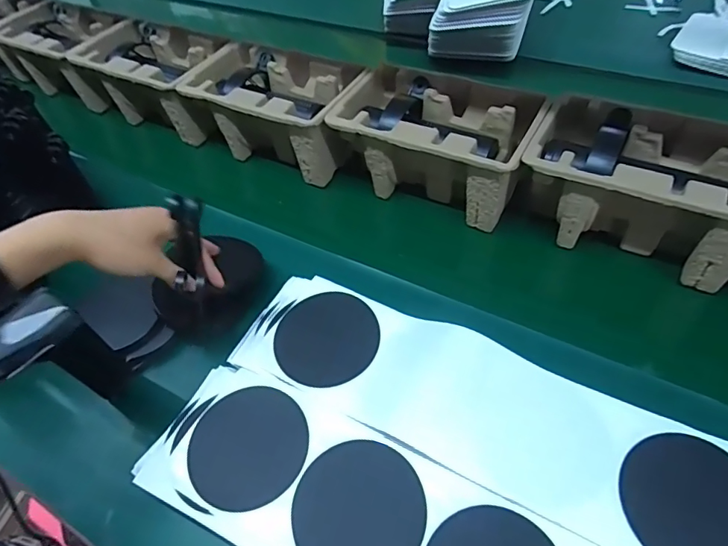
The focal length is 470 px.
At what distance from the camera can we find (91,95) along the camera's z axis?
79.6cm

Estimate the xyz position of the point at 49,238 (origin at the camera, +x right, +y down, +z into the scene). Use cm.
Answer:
(-22.0, -2.4, 32.7)

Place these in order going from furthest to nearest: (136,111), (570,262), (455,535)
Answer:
1. (136,111)
2. (570,262)
3. (455,535)

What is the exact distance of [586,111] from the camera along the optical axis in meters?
0.524

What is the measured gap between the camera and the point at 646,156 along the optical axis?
496mm

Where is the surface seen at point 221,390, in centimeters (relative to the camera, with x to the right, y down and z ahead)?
(-12.2, 10.1, 40.2)

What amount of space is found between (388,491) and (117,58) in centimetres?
71.1

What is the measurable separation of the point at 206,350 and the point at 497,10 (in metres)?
0.673

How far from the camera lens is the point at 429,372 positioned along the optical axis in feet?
1.288

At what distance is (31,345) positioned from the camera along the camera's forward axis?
12.16 inches

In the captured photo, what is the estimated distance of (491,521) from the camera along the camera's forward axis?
0.322 m

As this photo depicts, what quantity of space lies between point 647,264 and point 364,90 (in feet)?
1.277

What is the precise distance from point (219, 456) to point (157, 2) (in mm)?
1354

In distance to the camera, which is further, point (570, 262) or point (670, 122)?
point (570, 262)

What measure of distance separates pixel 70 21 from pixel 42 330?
774mm

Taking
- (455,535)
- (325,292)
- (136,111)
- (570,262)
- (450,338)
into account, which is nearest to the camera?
(455,535)

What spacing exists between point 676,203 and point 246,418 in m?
0.420

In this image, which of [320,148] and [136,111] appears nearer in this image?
[320,148]

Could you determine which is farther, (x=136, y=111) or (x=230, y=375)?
(x=136, y=111)

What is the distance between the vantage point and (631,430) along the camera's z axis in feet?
1.127

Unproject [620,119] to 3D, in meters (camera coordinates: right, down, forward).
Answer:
(0.278, -0.166, 0.507)

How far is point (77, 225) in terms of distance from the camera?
0.341 metres

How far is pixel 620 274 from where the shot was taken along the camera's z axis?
53.6cm
